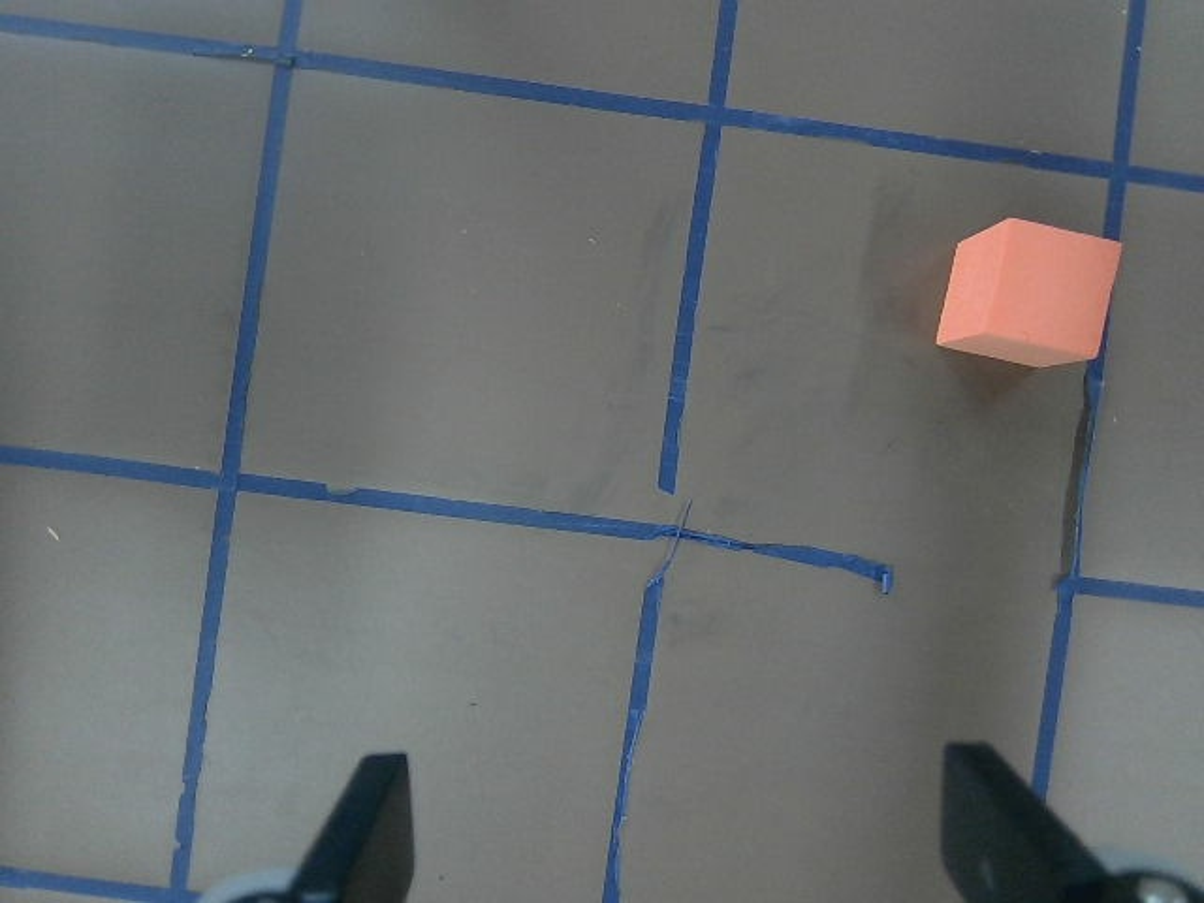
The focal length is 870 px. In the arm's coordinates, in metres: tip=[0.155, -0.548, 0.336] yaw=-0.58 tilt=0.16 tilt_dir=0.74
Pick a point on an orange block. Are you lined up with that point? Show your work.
Orange block: pixel (1029, 283)
Going straight down, the gripper lands at: (610, 586)
Offset right in the picture ≈ 0.212 m
Offset up in the picture ≈ 0.153 m
Picture right, in the arm's axes = (cos(yaw), sin(yaw)) = (cos(-0.58), sin(-0.58)) = (0.836, -0.548)
Picture up, in the arm's axes = (-sin(yaw), cos(yaw)) = (0.548, 0.836)
Move = offset right × picture right + offset up × picture up = 0.212 × (0.836, -0.548) + 0.153 × (0.548, 0.836) = (0.261, 0.012) m
New position = tip + move = (0.155, -0.548) + (0.261, 0.012) = (0.416, -0.536) m
Length of the move = √(0.261² + 0.012²) = 0.261 m
Lined up (within 0.02 m)? 0.261 ≥ 0.02, so no
